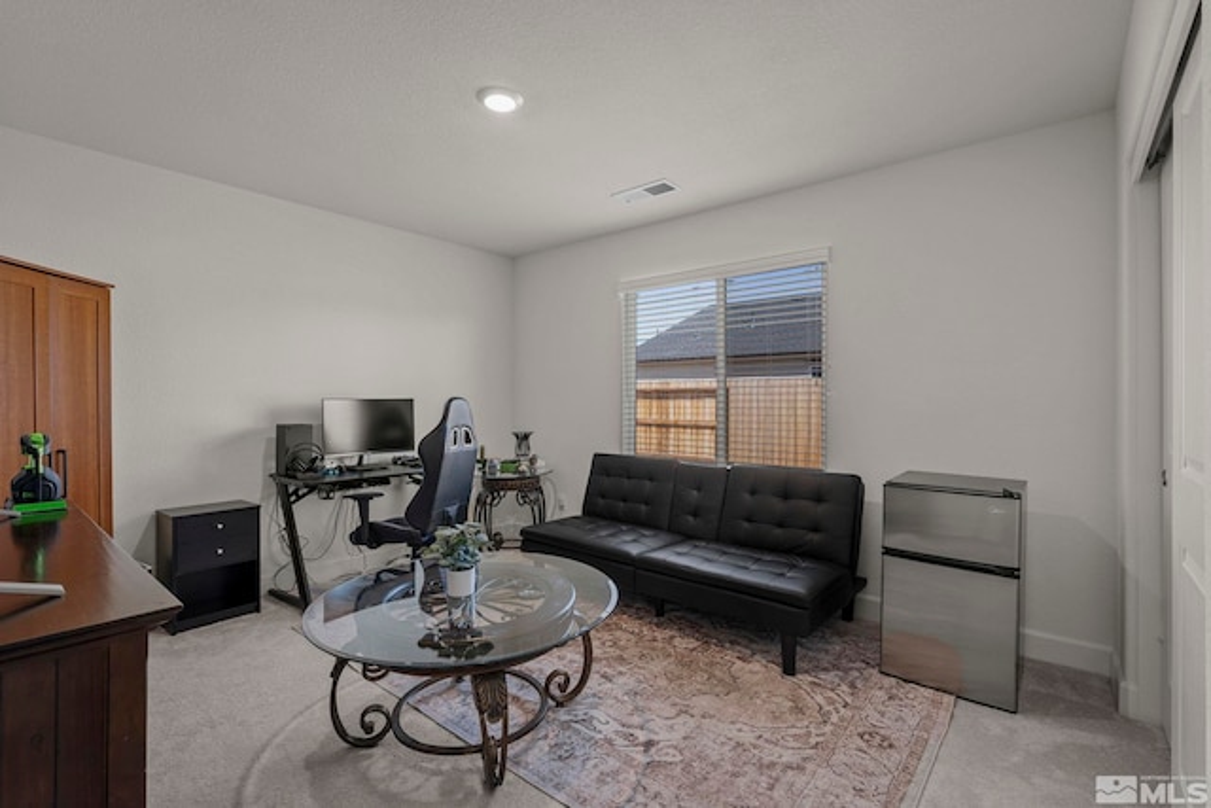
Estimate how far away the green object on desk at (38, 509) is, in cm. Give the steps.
Opposite edges: (11, 509), (67, 505)
Actual span ≈ 19.5 cm
Apparent span = √((67 - 11)² + (509 - 505)²) = 56 px
Focal length ≈ 580 px
Distance from the camera = focal length × actual span / apparent span = 580 × 19.5 / 56 = 202.0 cm
